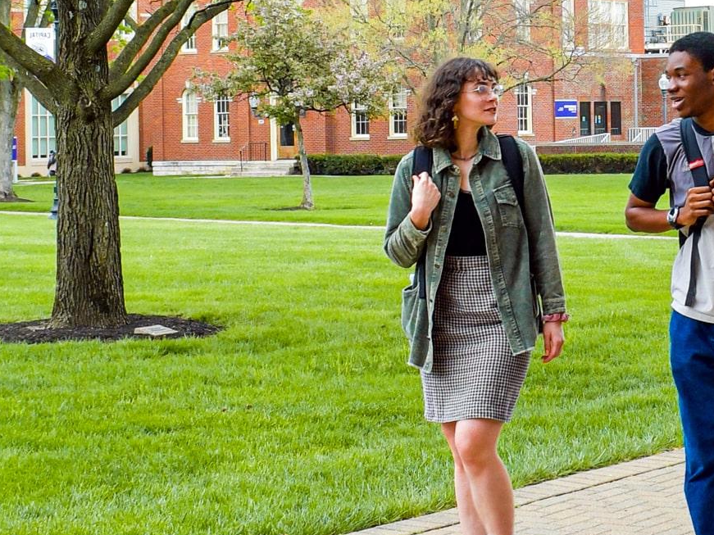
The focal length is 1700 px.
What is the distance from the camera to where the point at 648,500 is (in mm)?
7020

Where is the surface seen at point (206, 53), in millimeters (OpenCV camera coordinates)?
(-5978, -8544, 67739)

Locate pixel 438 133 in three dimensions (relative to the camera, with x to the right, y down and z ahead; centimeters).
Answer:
(24, -40, 513)

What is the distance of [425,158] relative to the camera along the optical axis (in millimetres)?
5191

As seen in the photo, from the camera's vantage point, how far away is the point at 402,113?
63745 millimetres

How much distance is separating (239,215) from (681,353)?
1074 inches

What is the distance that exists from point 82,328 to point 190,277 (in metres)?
4.96

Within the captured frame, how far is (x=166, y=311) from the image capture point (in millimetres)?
14126

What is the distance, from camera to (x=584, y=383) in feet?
34.5

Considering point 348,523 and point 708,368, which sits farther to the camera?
point 348,523

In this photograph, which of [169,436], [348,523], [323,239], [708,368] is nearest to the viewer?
[708,368]

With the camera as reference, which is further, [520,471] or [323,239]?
[323,239]

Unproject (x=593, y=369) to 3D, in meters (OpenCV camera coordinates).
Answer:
(1.51, 0.65, 11.08)

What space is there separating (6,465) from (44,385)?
2512 mm

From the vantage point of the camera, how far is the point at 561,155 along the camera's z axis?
192ft

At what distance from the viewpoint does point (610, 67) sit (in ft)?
194

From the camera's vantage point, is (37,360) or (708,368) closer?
(708,368)

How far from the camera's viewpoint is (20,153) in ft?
204

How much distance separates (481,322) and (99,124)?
795cm

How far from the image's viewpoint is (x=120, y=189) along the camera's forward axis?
46262 millimetres

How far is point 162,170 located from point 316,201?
2891 cm

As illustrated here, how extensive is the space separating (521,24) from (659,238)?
102 ft

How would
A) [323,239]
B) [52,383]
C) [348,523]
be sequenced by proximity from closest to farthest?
1. [348,523]
2. [52,383]
3. [323,239]
